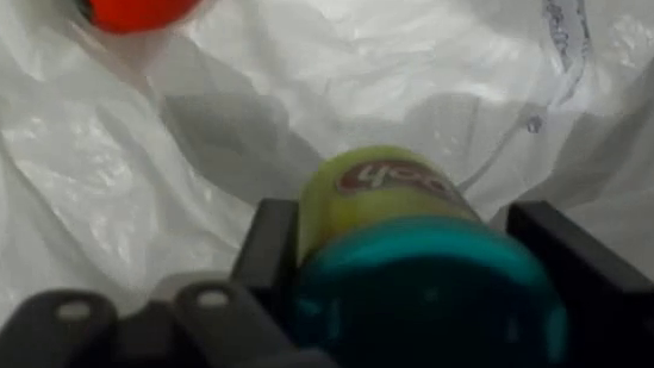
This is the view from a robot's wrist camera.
- Based on this photo, what's the distance between point 474,45 and point 80,29, in mm? Tell me briefly.
- Around 125 millimetres.
- Work out how far point 418,289 is from the camera's viewpoint. Report lengths in mm. Tell me briefly.
- About 144 millimetres from the camera.
- Along the camera's depth axis, how much farther is point 80,29 than point 512,337, in mm? Tell me briefly.
- Around 90 millimetres, I think.
- Find the depth of point 99,178. Report lengths in mm. Tell me briefly.
- 230 millimetres, roughly.
- Point 99,178 to point 566,239, how far, in mm? Tell me briefly.
- Roughly 124 millimetres.
